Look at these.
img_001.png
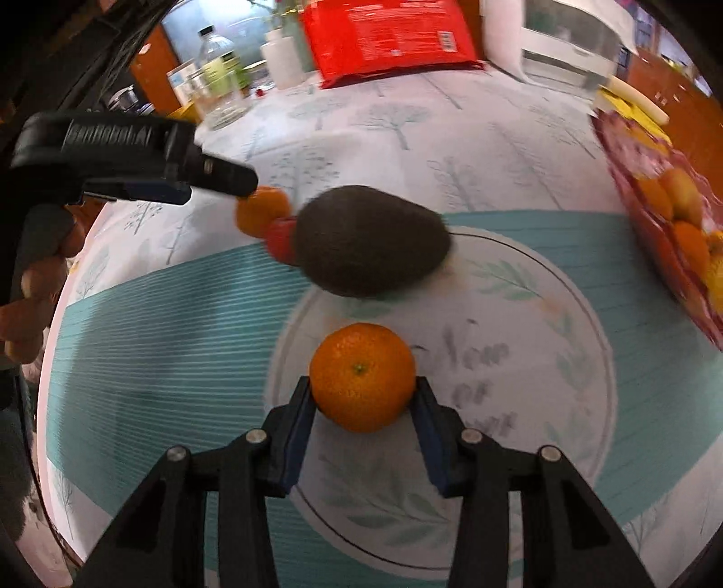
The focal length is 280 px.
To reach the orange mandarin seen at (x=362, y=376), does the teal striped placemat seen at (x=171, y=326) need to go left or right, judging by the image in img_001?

right

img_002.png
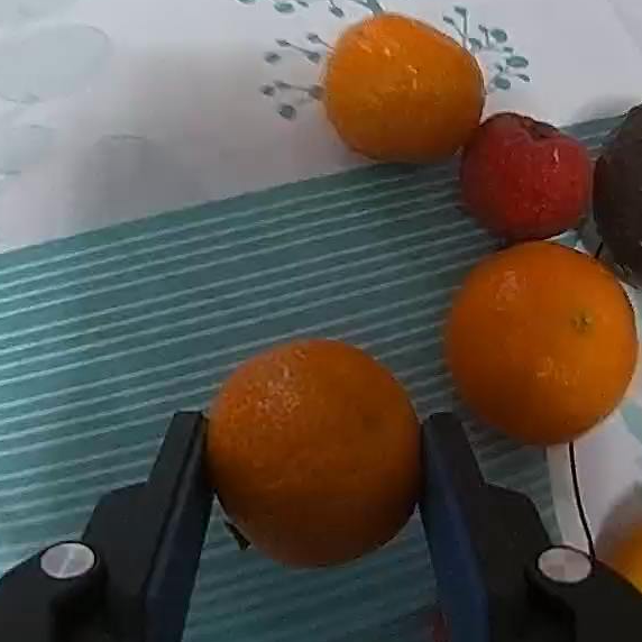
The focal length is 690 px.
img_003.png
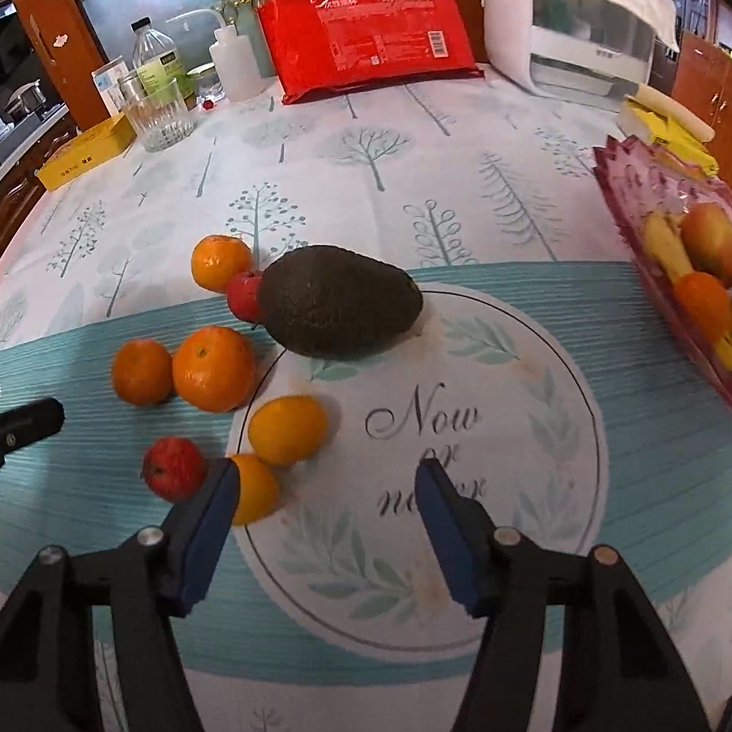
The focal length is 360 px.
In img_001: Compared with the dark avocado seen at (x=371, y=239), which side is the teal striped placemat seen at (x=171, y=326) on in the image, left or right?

left

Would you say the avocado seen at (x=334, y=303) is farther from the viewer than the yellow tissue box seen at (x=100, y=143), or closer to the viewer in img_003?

closer

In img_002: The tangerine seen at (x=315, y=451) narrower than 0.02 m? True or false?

false

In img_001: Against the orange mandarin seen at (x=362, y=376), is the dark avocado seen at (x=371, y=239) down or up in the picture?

up

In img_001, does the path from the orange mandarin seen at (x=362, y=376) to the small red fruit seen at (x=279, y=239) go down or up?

up

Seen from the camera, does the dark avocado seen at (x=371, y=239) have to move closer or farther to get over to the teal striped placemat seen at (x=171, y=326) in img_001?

farther

